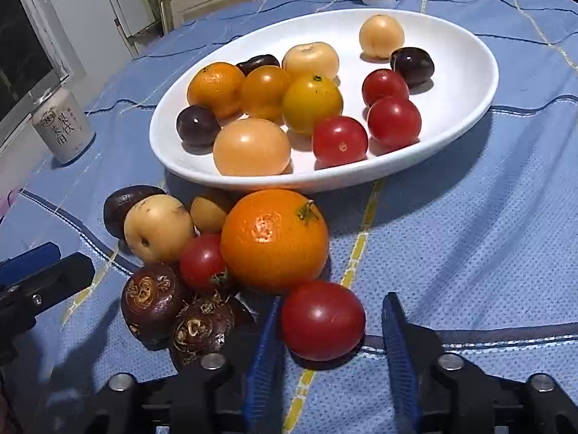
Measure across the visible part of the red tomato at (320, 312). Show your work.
True size ≈ 3.0 cm
Opposite edges: (314, 281), (330, 361)
Size in pixels = √((330 - 314)² + (361 - 281)²) = 82 px
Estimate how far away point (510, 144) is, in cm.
16.8
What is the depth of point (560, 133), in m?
0.16
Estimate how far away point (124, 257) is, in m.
0.17
